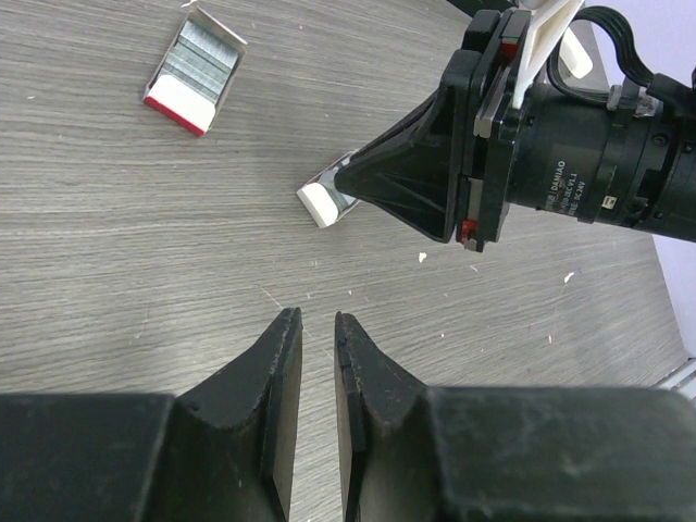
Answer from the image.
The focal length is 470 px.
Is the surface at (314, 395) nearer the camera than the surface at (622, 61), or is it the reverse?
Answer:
the surface at (622, 61)
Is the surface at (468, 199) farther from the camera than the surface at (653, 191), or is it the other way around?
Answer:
the surface at (468, 199)
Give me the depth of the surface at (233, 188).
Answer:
roughly 281 mm
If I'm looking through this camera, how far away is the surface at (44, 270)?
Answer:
roughly 209 mm
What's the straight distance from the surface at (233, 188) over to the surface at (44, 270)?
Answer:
roughly 112 mm
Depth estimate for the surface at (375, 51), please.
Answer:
roughly 397 mm
